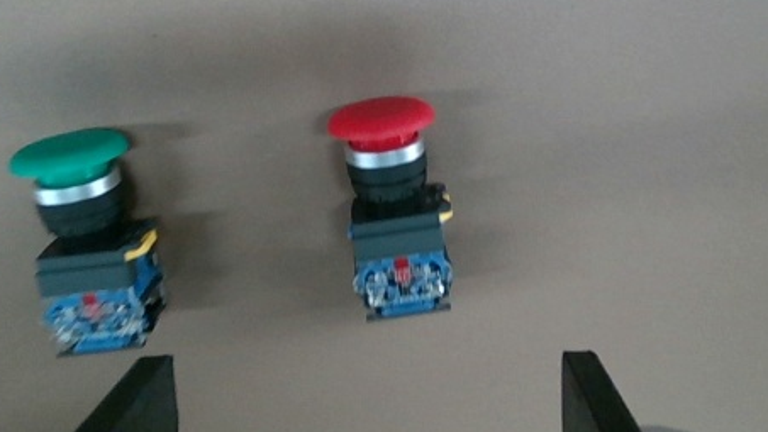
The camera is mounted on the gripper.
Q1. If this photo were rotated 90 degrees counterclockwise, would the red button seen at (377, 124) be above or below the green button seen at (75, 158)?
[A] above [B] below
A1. A

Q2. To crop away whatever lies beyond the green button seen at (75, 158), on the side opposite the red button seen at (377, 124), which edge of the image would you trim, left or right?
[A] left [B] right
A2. A

